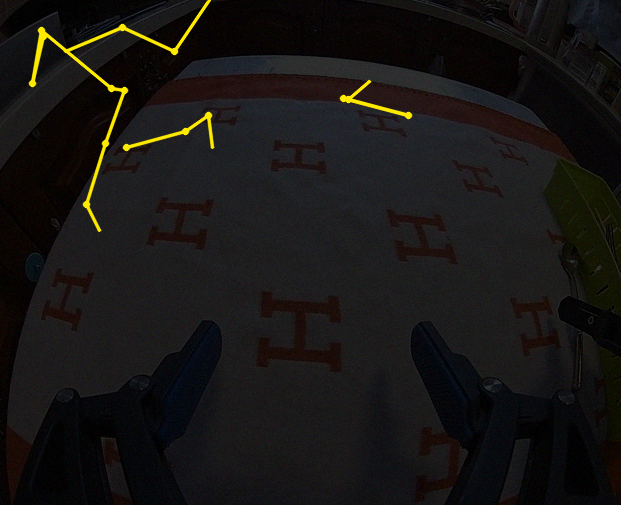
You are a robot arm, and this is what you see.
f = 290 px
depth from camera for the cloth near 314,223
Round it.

About 20 centimeters

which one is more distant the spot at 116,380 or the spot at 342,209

The spot at 342,209

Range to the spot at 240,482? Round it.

About 11 centimeters

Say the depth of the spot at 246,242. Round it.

About 19 centimeters

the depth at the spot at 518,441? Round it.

About 12 centimeters

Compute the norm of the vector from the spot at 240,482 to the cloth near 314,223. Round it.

About 17 centimeters

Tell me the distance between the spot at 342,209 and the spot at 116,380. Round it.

About 19 centimeters

